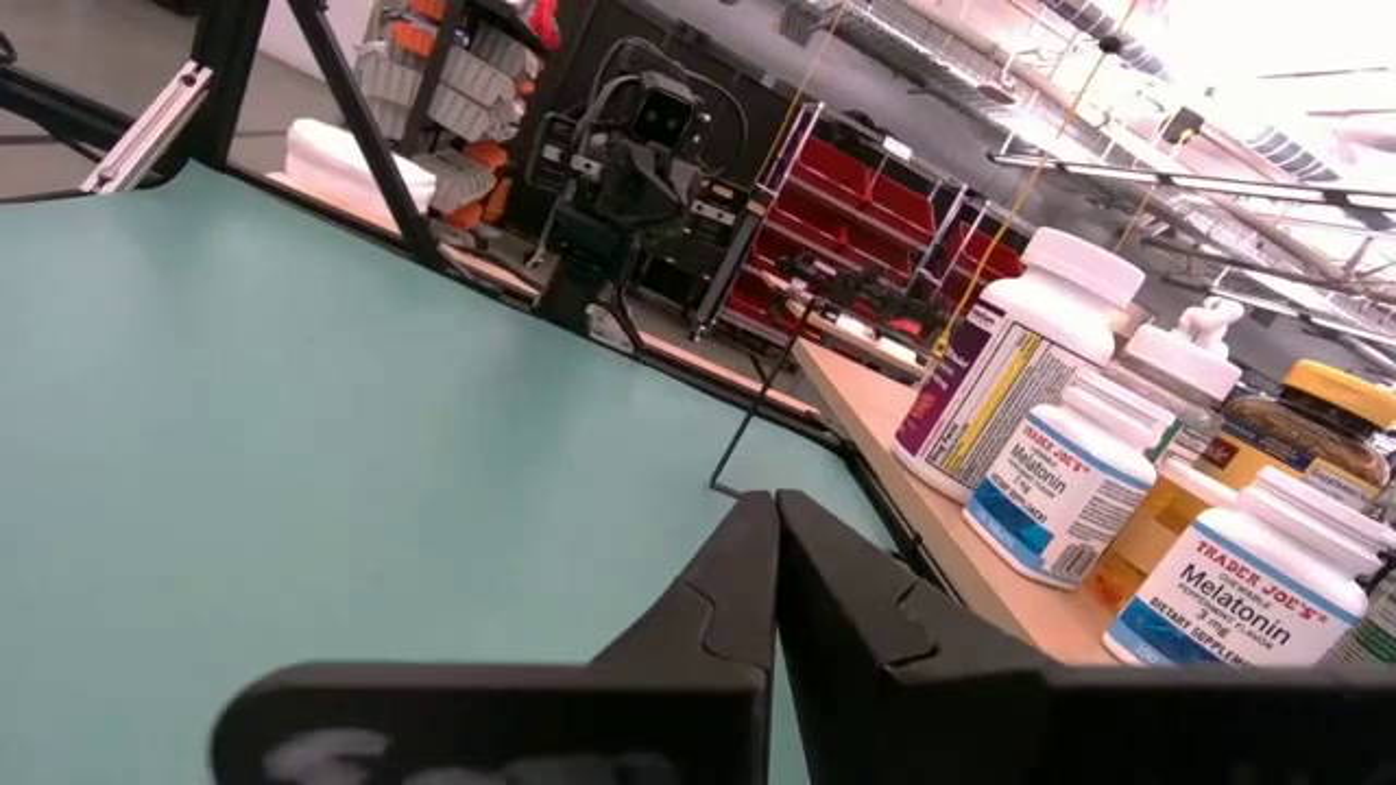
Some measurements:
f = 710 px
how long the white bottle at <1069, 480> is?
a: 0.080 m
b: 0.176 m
a

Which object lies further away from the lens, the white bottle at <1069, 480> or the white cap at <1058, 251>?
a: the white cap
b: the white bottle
a

